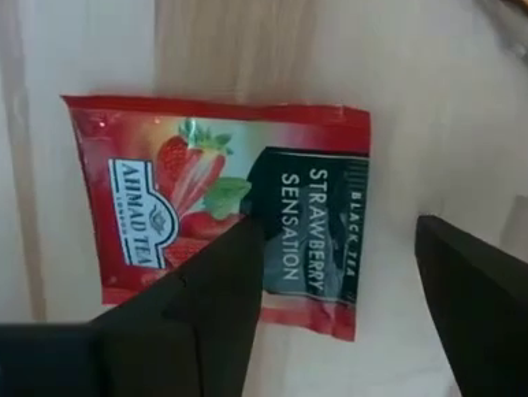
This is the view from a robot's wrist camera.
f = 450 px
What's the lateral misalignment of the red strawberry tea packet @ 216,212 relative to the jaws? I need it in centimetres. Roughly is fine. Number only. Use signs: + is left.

3

